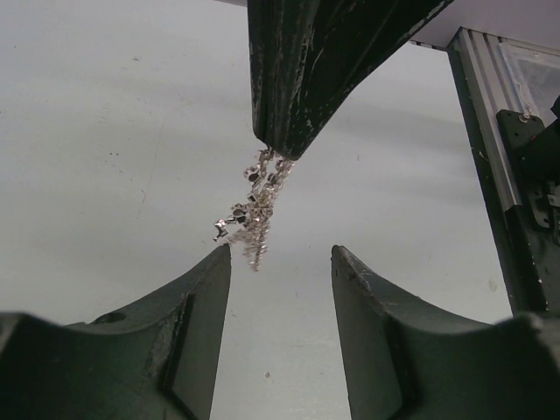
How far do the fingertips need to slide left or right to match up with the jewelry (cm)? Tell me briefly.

The arm's lateral step to align the jaws with the jewelry is 0.8 centimetres left.

